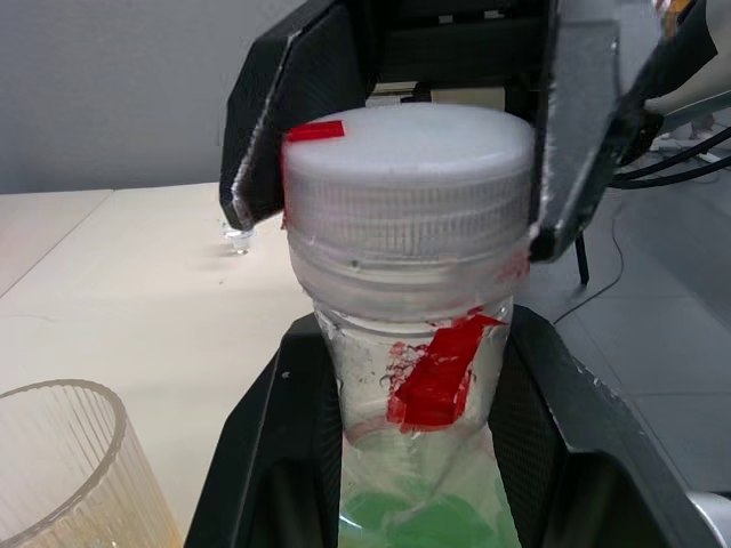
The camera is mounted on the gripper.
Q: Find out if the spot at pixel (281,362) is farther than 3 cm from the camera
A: Yes.
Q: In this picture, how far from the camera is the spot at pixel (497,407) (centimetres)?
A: Roughly 7.5 cm.
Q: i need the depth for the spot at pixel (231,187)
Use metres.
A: Roughly 0.063 m.
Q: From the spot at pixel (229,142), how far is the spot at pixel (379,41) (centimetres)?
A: Roughly 5.9 cm.
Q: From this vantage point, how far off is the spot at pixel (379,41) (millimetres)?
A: Roughly 105 mm.
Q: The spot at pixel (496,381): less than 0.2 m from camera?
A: Yes.
